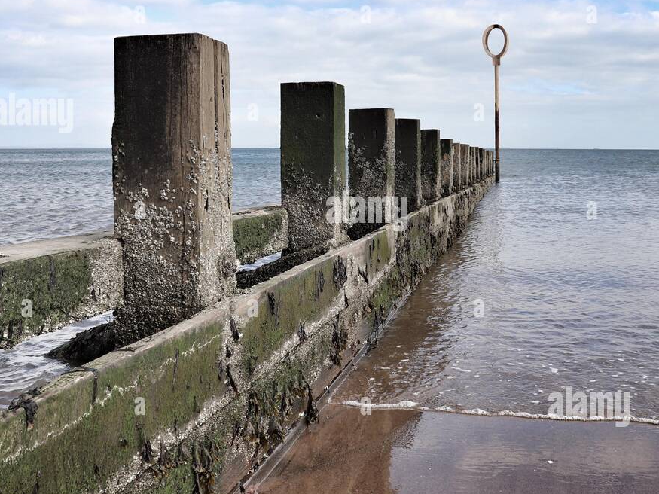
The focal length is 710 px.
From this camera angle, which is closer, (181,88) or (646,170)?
(181,88)

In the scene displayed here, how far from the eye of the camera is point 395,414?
13.2 feet

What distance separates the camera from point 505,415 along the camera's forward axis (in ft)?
13.1

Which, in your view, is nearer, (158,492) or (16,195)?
(158,492)

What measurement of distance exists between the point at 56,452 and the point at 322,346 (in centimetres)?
251

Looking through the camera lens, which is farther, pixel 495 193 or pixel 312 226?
pixel 495 193

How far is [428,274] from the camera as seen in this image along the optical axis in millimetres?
8667

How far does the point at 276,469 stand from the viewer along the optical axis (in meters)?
3.29

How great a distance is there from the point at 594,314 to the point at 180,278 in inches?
176

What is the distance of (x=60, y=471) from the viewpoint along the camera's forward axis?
197cm

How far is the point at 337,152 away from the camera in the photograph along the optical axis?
4941 mm

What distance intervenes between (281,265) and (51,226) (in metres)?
12.4

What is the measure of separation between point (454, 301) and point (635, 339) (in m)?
1.95

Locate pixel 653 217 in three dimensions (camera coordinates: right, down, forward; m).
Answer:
(7.77, -0.72, 16.56)

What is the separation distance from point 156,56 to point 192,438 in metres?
1.55

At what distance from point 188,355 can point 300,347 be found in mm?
1332

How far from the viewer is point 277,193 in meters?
30.7

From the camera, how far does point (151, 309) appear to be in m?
3.14

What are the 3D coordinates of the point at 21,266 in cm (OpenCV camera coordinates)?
(-107, 7, 252)

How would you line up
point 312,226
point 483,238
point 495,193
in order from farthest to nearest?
point 495,193
point 483,238
point 312,226

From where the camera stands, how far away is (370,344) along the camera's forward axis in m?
5.44

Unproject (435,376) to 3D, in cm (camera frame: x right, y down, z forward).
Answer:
(71, 87, 468)

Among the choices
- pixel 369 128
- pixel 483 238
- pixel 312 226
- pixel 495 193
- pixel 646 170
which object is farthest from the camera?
pixel 646 170
